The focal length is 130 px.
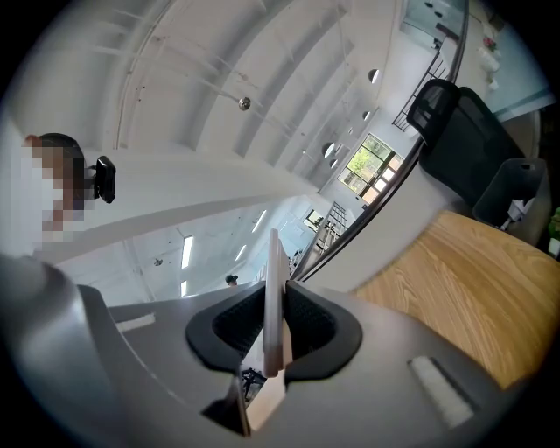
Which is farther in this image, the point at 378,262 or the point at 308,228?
the point at 308,228

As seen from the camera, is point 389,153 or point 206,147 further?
point 389,153

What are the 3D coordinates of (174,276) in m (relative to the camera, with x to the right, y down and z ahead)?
(-3.902, 2.075, 3.948)

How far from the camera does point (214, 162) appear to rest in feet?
7.125

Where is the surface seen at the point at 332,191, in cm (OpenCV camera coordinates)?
(268.7, -147.1, 629.4)

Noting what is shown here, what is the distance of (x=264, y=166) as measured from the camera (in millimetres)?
3909

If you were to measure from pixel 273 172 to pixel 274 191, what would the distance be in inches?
55.23

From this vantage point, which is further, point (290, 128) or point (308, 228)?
point (308, 228)

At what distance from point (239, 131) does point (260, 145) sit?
2.676 feet

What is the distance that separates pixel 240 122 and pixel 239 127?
0.124 metres

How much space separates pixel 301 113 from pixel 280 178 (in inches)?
87.88

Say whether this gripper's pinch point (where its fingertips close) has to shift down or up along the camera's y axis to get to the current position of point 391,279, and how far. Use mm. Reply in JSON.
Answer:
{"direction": "down", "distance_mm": 219}

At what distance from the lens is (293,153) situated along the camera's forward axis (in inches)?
185.28

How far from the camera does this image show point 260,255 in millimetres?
6505

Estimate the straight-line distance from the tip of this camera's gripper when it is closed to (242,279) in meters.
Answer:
7.644

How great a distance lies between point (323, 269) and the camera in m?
0.757

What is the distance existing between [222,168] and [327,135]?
5138mm

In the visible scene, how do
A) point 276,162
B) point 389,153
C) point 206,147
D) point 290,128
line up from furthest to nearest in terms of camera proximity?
point 389,153 → point 276,162 → point 290,128 → point 206,147

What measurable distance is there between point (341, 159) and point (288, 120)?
360.2cm

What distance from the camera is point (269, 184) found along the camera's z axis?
2965mm

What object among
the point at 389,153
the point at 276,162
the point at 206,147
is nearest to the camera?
the point at 206,147

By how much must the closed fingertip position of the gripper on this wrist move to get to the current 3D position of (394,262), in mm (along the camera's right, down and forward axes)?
(591, 159, 426)

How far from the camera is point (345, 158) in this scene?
5.688 metres

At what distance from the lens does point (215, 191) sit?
1582 millimetres

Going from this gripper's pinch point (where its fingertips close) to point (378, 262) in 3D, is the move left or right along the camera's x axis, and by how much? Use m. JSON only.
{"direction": "right", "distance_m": 0.538}

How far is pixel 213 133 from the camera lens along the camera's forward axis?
220.5 centimetres

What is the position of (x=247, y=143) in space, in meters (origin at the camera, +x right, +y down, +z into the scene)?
(-0.815, -1.937, 3.028)
